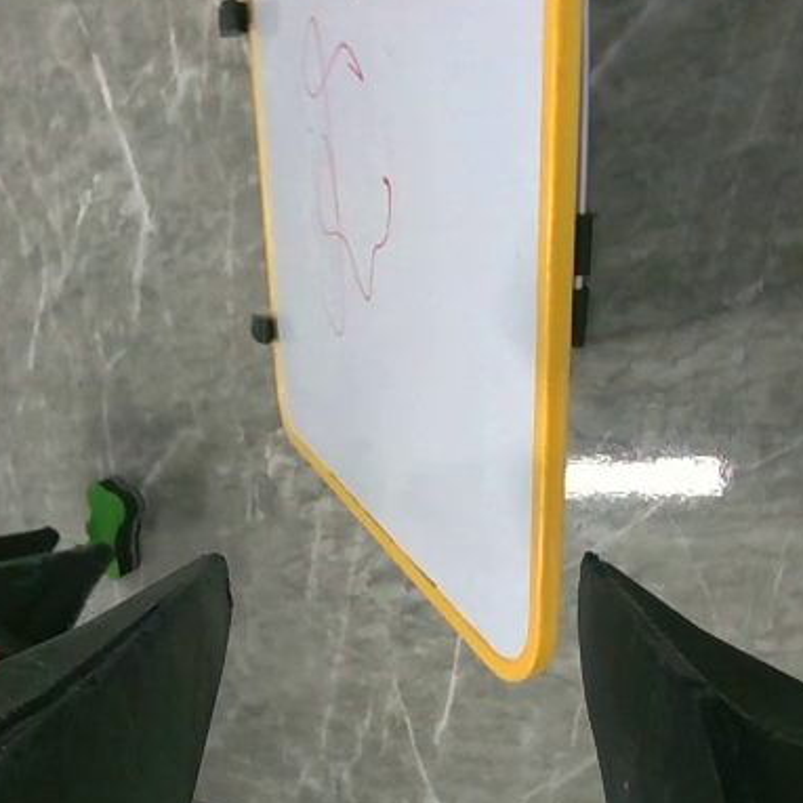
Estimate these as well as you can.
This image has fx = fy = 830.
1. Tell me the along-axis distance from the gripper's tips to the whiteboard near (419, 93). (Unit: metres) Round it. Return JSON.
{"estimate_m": 0.13}
